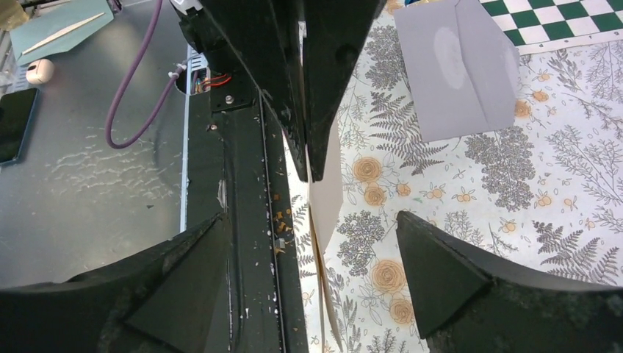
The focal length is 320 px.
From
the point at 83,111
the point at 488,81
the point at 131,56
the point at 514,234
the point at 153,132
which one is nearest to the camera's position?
the point at 514,234

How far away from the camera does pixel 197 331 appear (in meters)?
0.110

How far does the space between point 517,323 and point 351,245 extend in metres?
0.352

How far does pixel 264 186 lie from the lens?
0.461 m

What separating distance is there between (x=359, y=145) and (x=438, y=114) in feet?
0.404

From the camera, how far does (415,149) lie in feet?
1.480

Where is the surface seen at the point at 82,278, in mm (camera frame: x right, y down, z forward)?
(-56, 24, 76)

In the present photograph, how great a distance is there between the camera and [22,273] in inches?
17.90

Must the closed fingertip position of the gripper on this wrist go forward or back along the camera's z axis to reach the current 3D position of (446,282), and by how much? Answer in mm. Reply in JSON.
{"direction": "back", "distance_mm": 55}

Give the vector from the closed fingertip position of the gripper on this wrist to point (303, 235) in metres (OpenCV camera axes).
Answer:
(-0.015, 0.055, 0.274)

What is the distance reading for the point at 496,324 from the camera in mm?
68

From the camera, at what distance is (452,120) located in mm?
457

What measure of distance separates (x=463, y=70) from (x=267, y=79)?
1.443 ft

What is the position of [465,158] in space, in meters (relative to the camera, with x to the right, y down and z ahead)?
(0.208, -0.030, 0.435)

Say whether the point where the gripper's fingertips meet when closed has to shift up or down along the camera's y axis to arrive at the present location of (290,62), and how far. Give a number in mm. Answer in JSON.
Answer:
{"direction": "up", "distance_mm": 60}

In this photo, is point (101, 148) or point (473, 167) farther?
point (101, 148)

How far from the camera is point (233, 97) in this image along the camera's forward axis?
0.530m

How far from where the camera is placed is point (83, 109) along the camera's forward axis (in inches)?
22.66

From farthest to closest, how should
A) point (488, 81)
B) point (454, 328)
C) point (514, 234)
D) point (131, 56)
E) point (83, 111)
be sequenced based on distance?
point (131, 56)
point (83, 111)
point (488, 81)
point (514, 234)
point (454, 328)

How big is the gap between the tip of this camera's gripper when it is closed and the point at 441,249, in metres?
0.066

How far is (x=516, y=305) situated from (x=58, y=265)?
1.878 ft

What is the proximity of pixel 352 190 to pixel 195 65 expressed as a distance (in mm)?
381

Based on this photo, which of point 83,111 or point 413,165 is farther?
point 83,111

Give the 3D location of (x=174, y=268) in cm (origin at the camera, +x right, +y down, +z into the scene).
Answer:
(-4.1, 2.5, 9.2)

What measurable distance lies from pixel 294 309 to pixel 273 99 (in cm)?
32.7

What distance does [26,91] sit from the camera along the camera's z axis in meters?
0.609

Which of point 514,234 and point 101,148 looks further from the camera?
point 101,148
